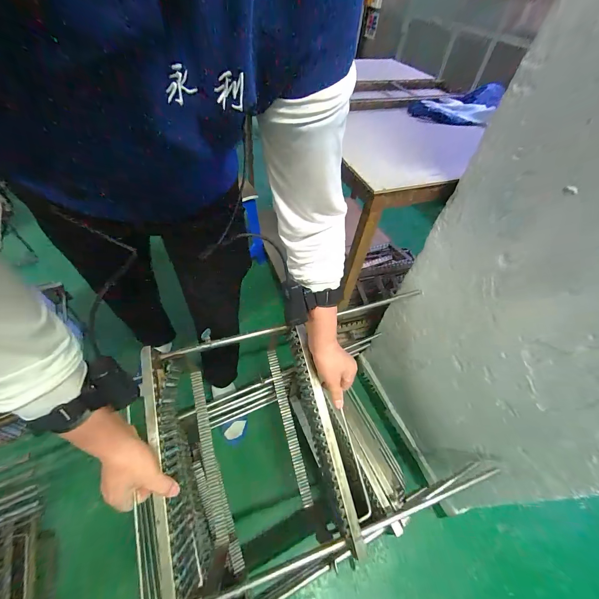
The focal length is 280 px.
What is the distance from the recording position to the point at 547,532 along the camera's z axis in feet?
2.670

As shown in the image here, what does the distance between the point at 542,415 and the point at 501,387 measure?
0.076 m

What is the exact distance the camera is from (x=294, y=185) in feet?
1.076

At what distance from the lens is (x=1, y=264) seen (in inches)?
9.74

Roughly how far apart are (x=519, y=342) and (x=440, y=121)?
0.657 metres

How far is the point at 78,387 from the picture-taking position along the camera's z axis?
12.56 inches

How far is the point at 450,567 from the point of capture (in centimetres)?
82.1

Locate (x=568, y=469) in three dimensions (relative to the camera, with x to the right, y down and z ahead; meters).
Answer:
(0.455, 0.287, 0.472)

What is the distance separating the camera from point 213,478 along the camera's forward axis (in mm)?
634

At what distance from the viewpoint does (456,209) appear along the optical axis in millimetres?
560

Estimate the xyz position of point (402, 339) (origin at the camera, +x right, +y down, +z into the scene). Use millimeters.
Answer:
(298, 117, 810)

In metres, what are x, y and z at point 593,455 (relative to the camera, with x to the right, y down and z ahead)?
(0.462, 0.245, 0.438)

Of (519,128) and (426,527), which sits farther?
(426,527)

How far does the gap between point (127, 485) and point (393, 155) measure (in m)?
0.969

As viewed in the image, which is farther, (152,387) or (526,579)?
(526,579)

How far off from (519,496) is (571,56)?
0.773 metres

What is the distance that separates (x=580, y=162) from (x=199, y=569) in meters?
0.849

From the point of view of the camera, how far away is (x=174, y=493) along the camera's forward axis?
431 mm

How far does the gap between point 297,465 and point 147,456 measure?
0.380m

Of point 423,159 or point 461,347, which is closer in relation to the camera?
point 461,347

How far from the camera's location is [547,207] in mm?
414

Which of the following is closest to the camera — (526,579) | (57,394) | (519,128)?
(57,394)

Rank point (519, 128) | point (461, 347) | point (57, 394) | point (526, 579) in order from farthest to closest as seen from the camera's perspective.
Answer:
point (526, 579) > point (461, 347) > point (519, 128) > point (57, 394)
